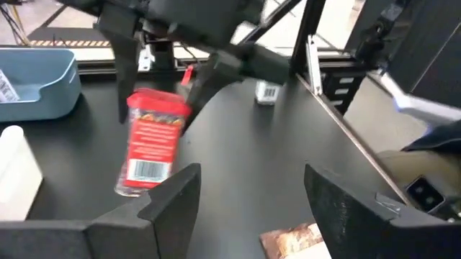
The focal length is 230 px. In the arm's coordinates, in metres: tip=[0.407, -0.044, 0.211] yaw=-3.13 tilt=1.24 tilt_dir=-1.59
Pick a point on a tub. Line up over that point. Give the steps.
Tub: pixel (151, 140)
Going straight down, the gripper lands: below the picture
Gap right in the picture ~ -0.067 m
Gap up in the picture ~ 0.055 m
Picture right, in the arm's axes = (cos(yaw), sin(yaw)) = (cos(-3.13), sin(-3.13)) = (-1.000, -0.012)
Picture up, in the arm's axes = (-sin(yaw), cos(yaw)) = (0.012, -1.000)
Move = gap right * picture right + gap up * picture up = -0.067 * (-1.000, -0.012) + 0.055 * (0.012, -1.000) = (0.068, -0.054) m
Goal = tip + move = (0.407, -0.044) + (0.068, -0.054) = (0.475, -0.098) m
Distance to move = sqrt(0.068**2 + (-0.054)**2) = 0.087 m
Lined up before moving (within 0.02 m)? 0.087 >= 0.02, so no
